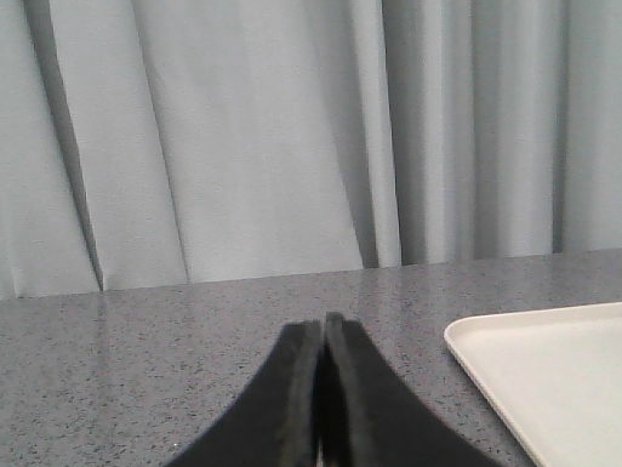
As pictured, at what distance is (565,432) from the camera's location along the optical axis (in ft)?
1.03

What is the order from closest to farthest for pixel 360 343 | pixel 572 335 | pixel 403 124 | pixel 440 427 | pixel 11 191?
pixel 440 427, pixel 360 343, pixel 572 335, pixel 11 191, pixel 403 124

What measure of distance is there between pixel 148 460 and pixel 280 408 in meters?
0.27

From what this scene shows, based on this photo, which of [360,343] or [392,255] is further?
[392,255]

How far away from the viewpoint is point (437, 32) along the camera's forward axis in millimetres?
610

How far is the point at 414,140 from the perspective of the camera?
0.65 meters

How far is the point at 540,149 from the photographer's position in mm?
639

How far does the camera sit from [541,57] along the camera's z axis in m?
0.61

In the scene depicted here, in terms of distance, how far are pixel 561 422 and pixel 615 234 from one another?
1.388 feet

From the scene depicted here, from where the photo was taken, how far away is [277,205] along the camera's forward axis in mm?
631

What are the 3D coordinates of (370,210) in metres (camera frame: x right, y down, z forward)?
(0.065, -0.025, 0.651)

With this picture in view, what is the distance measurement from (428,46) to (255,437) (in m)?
0.60

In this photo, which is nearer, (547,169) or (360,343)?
(360,343)

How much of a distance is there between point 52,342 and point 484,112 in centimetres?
48.9

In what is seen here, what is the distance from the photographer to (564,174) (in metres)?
0.68

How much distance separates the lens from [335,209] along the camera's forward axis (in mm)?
635

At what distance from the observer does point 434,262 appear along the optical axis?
26.38 inches

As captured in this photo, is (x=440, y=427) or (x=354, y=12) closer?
(x=440, y=427)

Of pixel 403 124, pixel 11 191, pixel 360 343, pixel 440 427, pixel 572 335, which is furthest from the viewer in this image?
pixel 403 124

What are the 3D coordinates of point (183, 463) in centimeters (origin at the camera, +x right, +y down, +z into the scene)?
(-1.5, 2.6, 6.9)

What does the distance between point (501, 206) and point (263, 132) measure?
0.918 ft

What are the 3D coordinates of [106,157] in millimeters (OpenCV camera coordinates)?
(-203, -76, 593)

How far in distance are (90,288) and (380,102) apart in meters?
0.36
